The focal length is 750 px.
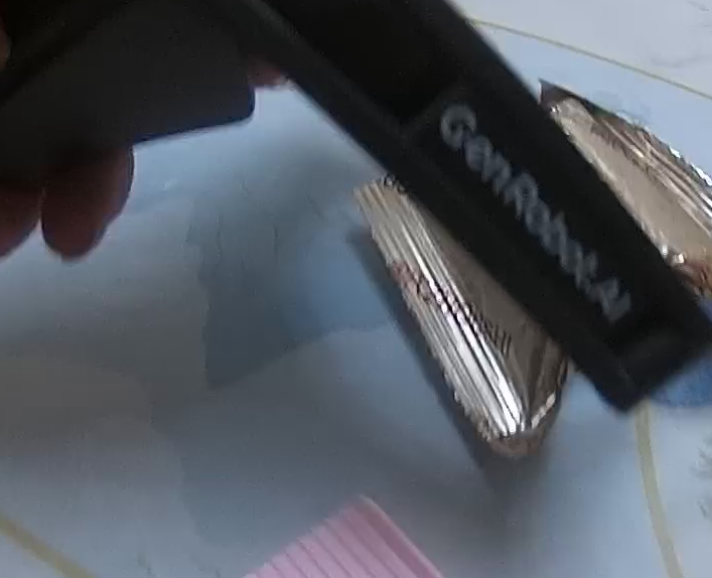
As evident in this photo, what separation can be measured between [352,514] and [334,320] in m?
0.061

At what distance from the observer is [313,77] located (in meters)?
0.086

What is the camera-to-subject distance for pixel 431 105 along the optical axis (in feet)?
0.291

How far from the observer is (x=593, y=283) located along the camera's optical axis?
3.85 inches

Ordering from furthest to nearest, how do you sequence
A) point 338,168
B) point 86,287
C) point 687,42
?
point 687,42 > point 338,168 > point 86,287

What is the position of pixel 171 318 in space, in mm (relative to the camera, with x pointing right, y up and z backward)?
(-54, -8, -217)

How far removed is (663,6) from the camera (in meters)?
0.365

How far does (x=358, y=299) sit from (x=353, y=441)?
4.8 cm

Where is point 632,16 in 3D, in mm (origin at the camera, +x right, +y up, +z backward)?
(138, 146, -352)

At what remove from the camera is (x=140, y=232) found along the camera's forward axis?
244 mm

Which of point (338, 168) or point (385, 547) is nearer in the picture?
point (385, 547)

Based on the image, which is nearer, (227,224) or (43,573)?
(43,573)

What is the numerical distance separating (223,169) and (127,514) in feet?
0.438

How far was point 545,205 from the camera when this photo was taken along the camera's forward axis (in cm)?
9.5

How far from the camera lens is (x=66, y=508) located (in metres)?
0.176

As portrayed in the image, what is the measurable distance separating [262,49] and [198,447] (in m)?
0.126

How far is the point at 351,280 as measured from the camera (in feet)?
0.739

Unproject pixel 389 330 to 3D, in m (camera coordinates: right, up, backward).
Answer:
(0.009, -0.012, -0.211)

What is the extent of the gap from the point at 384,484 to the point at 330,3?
0.125 m

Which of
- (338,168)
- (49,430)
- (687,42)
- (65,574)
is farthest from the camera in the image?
(687,42)

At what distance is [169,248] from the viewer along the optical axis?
23.8 centimetres

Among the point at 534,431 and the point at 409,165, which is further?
the point at 534,431

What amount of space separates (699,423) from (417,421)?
0.078 metres
